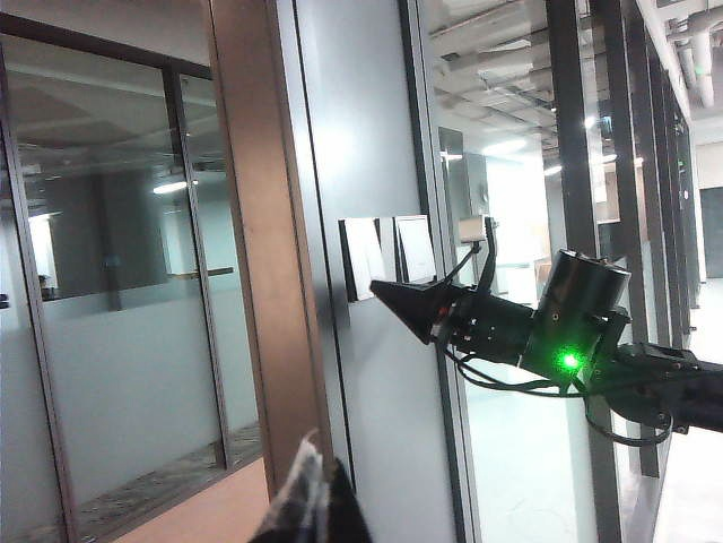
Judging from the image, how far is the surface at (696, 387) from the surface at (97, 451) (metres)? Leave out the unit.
3.111
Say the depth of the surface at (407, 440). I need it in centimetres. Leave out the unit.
64.5
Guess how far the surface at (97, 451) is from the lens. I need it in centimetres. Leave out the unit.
281.7
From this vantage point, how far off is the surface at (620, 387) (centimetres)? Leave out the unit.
42.0
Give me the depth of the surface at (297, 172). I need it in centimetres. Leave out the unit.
52.1
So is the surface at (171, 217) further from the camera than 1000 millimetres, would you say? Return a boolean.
true
